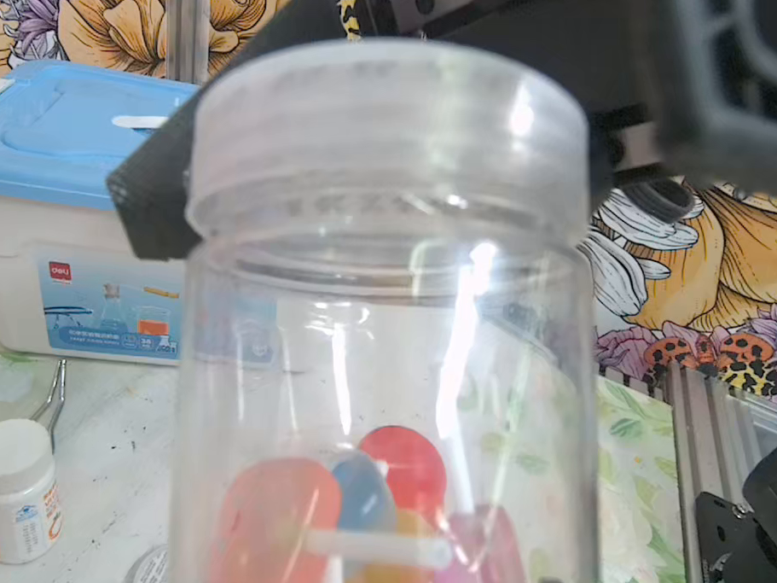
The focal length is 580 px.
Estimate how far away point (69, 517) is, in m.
0.403
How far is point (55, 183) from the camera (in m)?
0.401
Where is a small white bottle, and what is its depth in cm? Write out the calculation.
Position in the image: (10, 451)
Opposite edges: (6, 420), (25, 561)
Size in the image = √((25 - 6)² + (561 - 420)²) = 142 px
Actual size ≈ 8.9 cm
Depth = focal length × actual size / size in the image = 580 × 8.9 / 142 = 36.4 cm
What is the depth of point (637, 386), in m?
0.711
